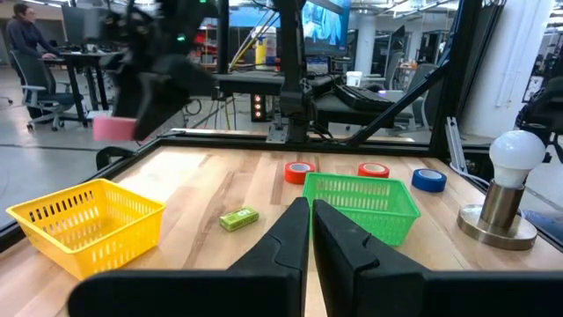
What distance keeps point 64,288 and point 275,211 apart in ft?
0.908

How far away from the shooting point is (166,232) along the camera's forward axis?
1.271 feet

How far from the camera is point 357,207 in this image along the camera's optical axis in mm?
477

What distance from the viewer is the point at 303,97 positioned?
678mm

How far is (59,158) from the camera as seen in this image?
2396 millimetres

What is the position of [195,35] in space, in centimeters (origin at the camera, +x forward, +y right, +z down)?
(35.4, -11.0, -15.7)

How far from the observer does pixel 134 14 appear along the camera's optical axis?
29.9 centimetres

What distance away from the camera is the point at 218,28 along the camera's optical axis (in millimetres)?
997

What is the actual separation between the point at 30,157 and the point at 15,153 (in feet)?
0.591

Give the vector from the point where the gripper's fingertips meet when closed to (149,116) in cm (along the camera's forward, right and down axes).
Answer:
(21.6, -16.4, -7.0)

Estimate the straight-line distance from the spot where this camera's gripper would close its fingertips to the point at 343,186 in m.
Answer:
0.380

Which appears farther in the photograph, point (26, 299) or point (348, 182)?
point (348, 182)

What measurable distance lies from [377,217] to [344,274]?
324 mm

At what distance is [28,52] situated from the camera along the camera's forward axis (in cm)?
287.1

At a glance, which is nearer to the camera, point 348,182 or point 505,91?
point 348,182

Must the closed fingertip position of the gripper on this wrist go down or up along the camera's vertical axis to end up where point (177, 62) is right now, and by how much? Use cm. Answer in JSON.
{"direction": "up", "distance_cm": 12.9}

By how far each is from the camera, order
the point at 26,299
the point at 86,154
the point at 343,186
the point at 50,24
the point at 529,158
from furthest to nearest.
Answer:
the point at 50,24 → the point at 86,154 → the point at 343,186 → the point at 529,158 → the point at 26,299

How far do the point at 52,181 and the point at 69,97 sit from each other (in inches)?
61.80

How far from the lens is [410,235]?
41.5cm

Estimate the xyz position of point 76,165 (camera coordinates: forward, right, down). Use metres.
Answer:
(2.297, -1.685, 0.031)

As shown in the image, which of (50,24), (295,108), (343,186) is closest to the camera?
(343,186)

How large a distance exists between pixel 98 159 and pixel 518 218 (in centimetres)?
76.7

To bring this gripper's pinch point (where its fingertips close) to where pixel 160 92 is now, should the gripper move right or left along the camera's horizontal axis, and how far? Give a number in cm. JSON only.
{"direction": "left", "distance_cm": 15.0}

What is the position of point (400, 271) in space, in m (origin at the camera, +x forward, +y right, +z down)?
(0.056, 0.023, 0.022)

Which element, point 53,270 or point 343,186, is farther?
point 343,186

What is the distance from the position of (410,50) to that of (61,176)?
12.751ft

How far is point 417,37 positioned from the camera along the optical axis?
11.500ft
